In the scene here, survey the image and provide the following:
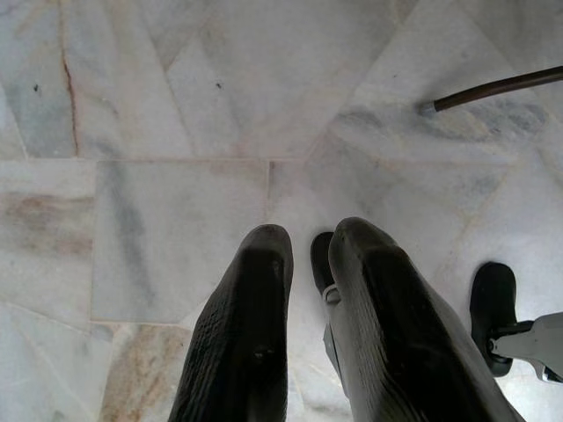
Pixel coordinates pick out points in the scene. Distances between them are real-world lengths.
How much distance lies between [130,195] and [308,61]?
0.431 meters

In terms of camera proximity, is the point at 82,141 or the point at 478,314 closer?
the point at 478,314

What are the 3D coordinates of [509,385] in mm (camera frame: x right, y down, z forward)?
(390, 305, 620)

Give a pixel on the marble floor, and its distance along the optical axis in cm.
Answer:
(177,132), 68.8 cm

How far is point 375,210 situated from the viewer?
653 millimetres

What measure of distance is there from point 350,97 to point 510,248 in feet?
1.311

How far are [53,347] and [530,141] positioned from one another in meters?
0.979

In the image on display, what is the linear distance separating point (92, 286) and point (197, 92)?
427mm

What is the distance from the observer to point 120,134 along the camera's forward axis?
2.283 ft

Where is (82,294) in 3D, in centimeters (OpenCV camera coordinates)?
(-39.7, 16.1, 68.7)

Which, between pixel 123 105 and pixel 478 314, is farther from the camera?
pixel 123 105

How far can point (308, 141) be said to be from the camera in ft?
2.198

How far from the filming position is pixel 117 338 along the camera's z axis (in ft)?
2.220

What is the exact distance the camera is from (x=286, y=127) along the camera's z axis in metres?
0.674

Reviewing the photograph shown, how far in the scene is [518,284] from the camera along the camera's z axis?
24.85 inches

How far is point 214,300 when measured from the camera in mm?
70

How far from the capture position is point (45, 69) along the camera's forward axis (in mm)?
714
